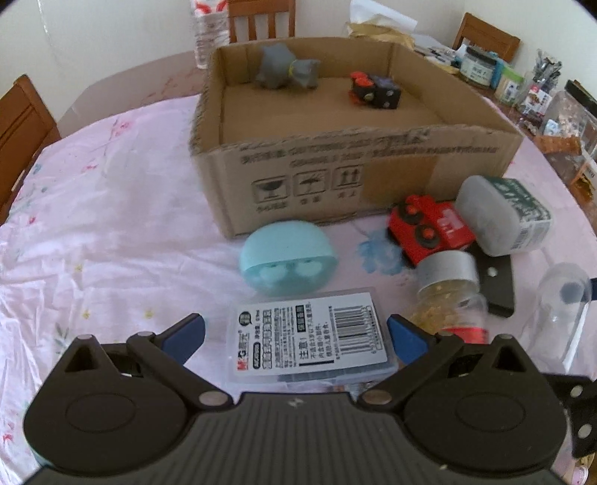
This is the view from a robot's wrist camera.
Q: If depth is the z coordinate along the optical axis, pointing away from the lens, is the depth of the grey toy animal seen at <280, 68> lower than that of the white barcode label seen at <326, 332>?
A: no
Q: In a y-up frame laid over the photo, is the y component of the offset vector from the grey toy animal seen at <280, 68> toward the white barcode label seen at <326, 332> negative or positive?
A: negative
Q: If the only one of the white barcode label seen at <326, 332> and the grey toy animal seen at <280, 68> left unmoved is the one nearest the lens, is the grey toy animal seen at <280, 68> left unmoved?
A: no
